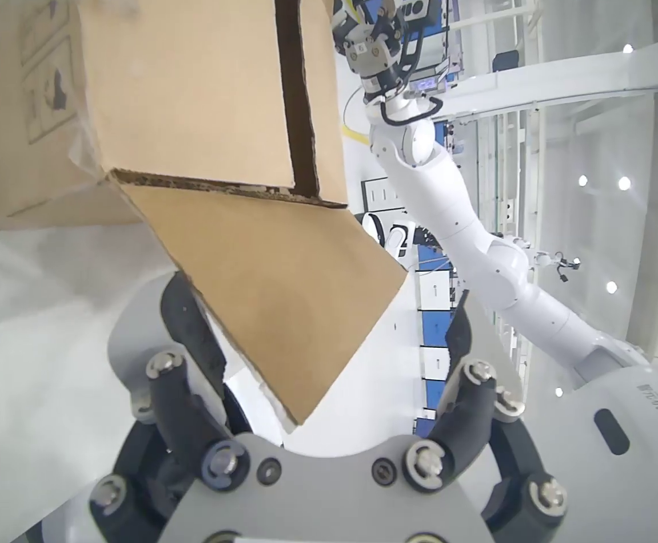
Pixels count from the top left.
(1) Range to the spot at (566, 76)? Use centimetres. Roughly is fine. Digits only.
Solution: 386
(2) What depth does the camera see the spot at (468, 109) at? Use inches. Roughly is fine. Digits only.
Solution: 191
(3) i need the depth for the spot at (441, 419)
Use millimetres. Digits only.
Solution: 72
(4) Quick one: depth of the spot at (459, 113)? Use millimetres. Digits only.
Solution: 4944
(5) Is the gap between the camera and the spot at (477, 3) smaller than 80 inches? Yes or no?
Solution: no
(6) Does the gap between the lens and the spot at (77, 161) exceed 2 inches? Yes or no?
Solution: yes
